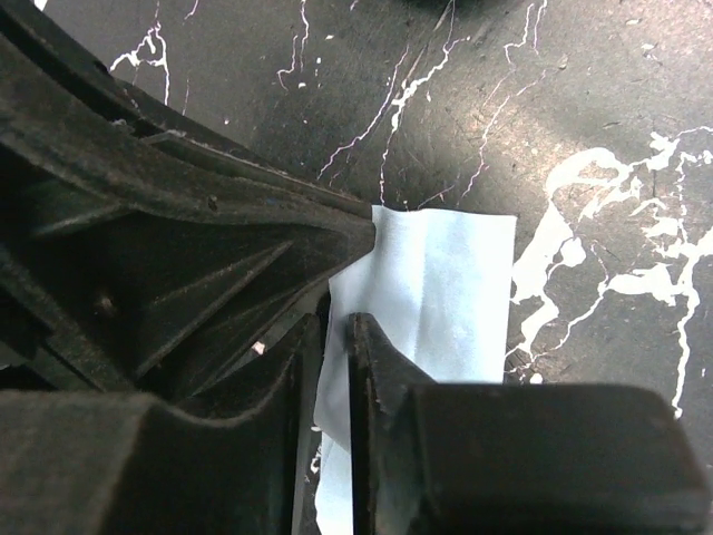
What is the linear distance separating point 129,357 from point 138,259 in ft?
0.07

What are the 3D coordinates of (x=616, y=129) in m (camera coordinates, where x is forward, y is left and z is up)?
(0.125, -0.075, 0.041)

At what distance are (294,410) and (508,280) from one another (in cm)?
7.8

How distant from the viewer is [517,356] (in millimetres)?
144

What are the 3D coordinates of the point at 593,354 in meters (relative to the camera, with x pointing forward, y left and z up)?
(0.139, -0.075, -0.027)

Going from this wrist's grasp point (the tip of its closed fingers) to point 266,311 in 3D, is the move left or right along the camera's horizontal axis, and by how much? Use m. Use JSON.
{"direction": "left", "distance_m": 0.018}

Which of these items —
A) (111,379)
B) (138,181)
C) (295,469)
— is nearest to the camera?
(138,181)

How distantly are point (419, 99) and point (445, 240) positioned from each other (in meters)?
0.04

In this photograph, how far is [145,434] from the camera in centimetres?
3.7

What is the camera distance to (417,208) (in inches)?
5.59

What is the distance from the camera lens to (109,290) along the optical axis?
0.09 meters

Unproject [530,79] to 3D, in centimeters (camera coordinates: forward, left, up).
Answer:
(12.7, -5.1, 5.6)

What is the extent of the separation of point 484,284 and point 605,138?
5.5 cm

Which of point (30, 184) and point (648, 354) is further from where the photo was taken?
point (648, 354)

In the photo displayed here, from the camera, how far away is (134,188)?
0.209 ft

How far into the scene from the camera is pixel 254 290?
119 millimetres

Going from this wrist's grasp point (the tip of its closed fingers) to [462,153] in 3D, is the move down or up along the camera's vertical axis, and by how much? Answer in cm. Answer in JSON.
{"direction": "up", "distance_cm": 5.3}

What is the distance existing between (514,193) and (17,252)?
12.3 centimetres

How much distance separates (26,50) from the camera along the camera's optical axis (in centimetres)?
6.6

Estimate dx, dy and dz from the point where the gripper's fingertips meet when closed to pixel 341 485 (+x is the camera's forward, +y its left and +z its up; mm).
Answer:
(19, -2, -66)

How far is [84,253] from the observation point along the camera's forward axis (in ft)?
0.26

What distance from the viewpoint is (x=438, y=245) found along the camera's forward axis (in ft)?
0.47

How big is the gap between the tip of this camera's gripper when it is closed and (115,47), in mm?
124

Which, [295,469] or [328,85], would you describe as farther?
[328,85]

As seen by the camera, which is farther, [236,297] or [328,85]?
[328,85]

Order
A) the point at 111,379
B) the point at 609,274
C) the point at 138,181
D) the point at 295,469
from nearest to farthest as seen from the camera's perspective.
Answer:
1. the point at 138,181
2. the point at 111,379
3. the point at 295,469
4. the point at 609,274

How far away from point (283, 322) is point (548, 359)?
0.300 feet
